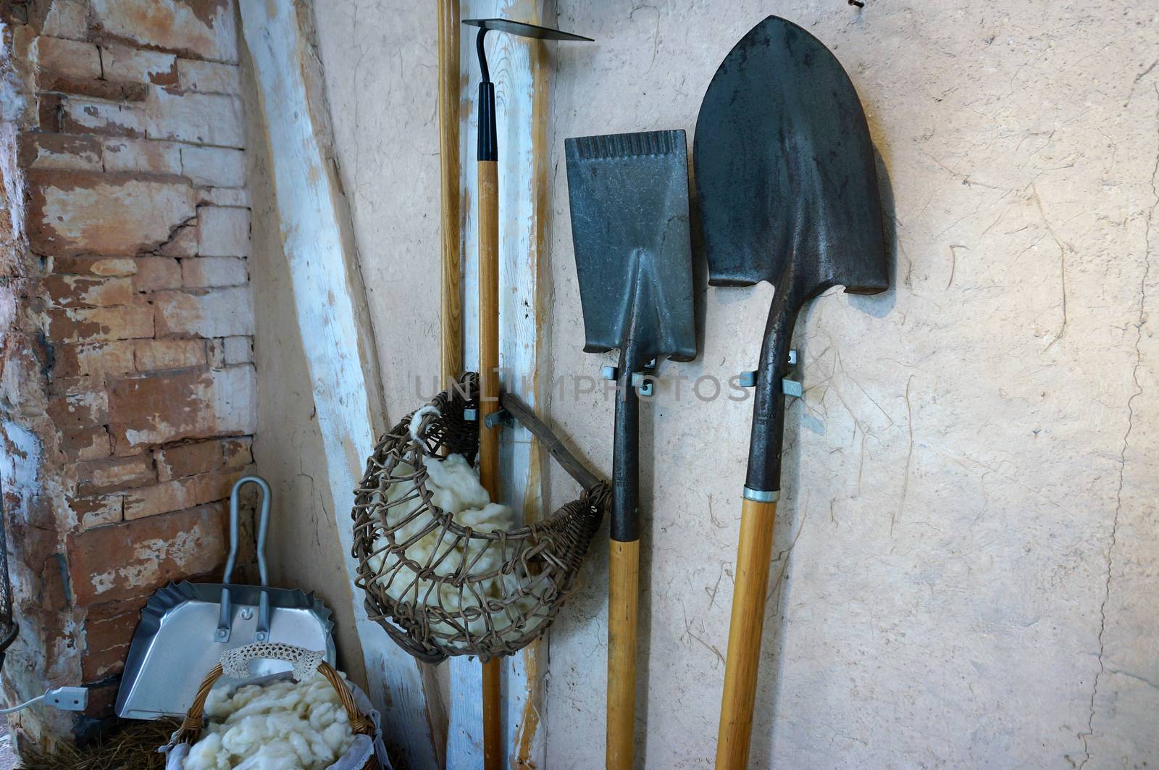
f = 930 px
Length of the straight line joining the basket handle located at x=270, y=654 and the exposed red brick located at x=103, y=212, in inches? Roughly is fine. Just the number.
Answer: 26
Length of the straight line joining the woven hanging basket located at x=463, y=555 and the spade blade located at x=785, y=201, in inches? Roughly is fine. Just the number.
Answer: 18
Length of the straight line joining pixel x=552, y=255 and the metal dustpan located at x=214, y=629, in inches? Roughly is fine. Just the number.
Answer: 32
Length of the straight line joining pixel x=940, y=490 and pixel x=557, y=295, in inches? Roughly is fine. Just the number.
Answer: 18
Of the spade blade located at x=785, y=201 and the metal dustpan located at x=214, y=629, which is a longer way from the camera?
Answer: metal dustpan
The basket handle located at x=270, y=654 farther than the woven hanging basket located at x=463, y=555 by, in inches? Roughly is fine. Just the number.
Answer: 14
